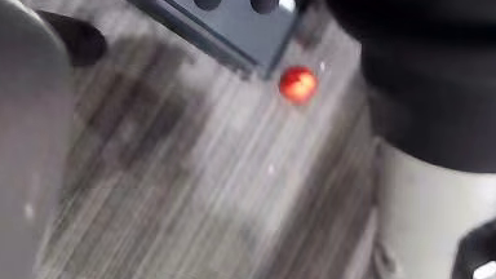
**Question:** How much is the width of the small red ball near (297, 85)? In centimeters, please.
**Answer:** approx. 5.8 cm

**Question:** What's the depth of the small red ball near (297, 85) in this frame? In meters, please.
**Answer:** approx. 0.630 m

